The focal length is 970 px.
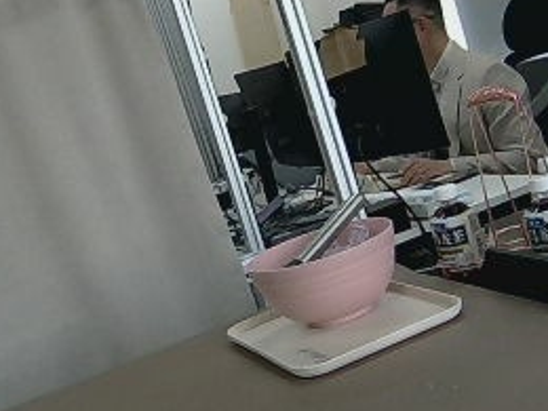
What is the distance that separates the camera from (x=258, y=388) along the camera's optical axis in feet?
3.539

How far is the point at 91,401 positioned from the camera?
1232 millimetres

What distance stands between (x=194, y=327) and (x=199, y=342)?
0.673 metres

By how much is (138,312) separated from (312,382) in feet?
3.231

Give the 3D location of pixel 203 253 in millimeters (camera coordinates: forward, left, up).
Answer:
(2036, 148, -101)

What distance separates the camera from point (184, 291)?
6.636ft

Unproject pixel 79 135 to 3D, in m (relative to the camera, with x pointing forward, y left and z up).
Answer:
(1.955, 0.394, 0.141)

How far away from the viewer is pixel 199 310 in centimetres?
203.3

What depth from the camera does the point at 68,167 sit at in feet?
6.361

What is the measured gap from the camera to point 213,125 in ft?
6.779

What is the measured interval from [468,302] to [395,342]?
0.399ft

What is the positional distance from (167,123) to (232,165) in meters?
0.170

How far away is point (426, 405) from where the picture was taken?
2.912 feet

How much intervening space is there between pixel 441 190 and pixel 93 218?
0.895 metres

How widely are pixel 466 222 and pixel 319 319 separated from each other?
0.239 m

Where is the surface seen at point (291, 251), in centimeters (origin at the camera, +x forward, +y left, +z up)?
(134.4, -2.4, -6.4)

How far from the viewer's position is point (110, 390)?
1.259 m

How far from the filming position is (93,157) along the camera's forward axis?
196.3 centimetres
